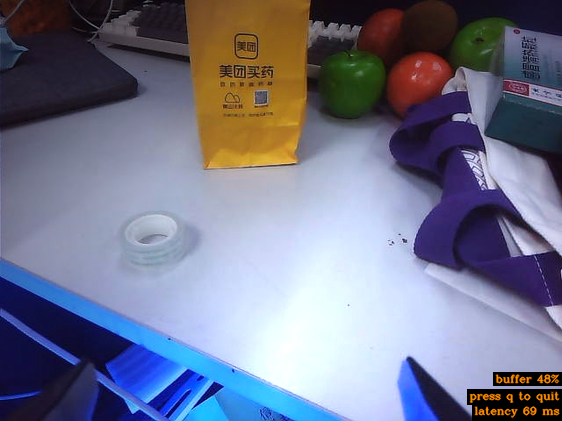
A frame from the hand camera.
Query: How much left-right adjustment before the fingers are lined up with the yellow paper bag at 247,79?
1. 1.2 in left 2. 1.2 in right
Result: 1
